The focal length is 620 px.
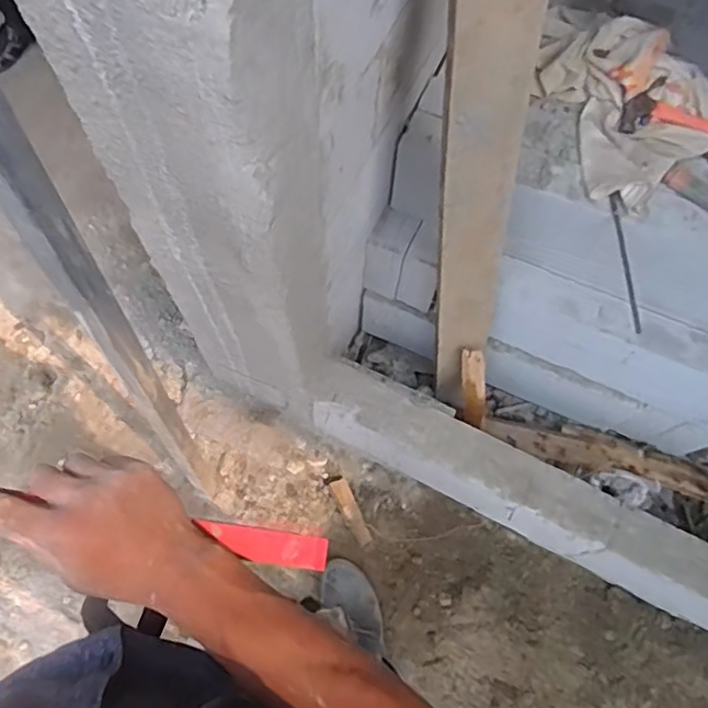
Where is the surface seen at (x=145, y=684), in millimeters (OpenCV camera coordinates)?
(-143, 224, 416)

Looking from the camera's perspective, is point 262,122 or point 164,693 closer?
point 164,693

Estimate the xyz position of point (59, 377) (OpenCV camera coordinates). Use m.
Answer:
(-0.744, 0.059, 1.506)

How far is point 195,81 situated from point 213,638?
16.43 inches

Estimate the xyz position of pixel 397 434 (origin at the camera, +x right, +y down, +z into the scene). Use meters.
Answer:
(0.081, 0.158, 1.245)

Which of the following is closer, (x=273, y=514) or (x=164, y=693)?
(x=164, y=693)

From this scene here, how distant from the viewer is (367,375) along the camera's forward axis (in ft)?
4.196

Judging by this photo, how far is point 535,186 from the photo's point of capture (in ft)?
3.234

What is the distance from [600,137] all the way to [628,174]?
10.0 centimetres

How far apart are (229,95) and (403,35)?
1.342 feet

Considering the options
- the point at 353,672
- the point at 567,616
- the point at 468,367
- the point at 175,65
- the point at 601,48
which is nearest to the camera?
the point at 353,672

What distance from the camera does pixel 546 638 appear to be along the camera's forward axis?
1360 mm

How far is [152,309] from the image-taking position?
60.60 inches

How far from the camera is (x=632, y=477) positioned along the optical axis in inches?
55.72

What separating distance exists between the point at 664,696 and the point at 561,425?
0.562 m

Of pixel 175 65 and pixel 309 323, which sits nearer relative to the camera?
pixel 175 65

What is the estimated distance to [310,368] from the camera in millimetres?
1217

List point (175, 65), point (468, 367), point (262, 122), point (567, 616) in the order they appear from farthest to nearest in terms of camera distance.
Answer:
1. point (567, 616)
2. point (468, 367)
3. point (262, 122)
4. point (175, 65)

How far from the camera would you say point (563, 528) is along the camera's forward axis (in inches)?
47.35

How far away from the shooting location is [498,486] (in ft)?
3.934

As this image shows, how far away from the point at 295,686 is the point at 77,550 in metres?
0.163

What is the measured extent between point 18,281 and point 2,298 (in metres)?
0.061

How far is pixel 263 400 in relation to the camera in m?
1.414
